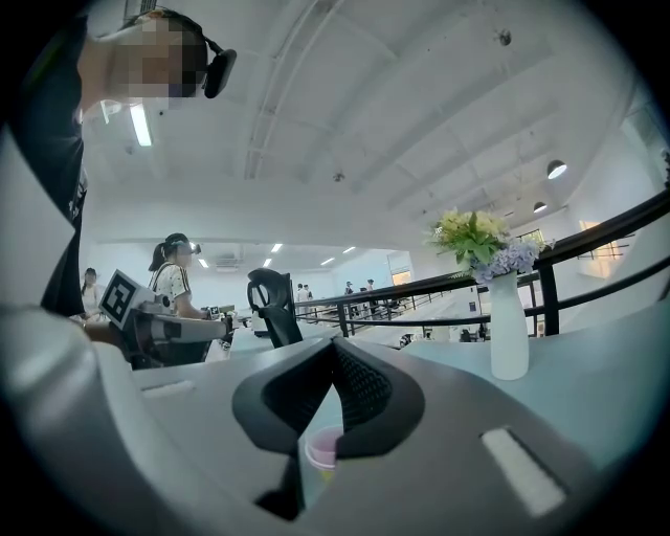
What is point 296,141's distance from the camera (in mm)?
2285

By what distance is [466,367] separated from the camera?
32.2 cm

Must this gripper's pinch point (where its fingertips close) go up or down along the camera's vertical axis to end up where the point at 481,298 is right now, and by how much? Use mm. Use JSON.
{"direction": "down", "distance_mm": 1324}

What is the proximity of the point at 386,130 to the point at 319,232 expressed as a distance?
95.51 inches

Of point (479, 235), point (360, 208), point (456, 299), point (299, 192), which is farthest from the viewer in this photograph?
point (456, 299)

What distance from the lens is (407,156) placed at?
2967 mm

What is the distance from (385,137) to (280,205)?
8.078ft

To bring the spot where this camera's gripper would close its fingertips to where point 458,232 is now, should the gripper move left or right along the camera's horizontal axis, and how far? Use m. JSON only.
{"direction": "right", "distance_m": 0.253}

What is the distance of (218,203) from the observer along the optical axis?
2318 millimetres

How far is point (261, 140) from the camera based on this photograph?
199.7 cm

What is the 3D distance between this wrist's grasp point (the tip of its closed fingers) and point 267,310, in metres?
0.51

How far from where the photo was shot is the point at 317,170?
9.896 ft

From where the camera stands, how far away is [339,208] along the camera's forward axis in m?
3.69

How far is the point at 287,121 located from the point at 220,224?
1.98m

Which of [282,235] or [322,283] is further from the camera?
[322,283]

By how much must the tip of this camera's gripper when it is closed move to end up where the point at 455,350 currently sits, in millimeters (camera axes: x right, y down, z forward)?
(434, 255, 341)

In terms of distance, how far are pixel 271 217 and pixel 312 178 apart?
1.27 meters

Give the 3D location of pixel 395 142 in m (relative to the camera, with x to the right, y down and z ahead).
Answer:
(1.186, -2.452, 2.643)

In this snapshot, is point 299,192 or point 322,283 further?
point 322,283

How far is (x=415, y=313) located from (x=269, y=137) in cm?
518.0

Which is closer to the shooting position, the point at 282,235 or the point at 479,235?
the point at 479,235

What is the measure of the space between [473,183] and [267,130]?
5141mm

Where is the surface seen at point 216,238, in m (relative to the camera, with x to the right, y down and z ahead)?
(-1.981, -0.427, 2.234)

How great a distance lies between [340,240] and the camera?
3618mm

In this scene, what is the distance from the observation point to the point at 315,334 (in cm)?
112.8

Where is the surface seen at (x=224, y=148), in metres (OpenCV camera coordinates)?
(-1.813, -1.882, 1.910)

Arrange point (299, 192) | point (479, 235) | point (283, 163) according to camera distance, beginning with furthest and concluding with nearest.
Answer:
1. point (299, 192)
2. point (283, 163)
3. point (479, 235)
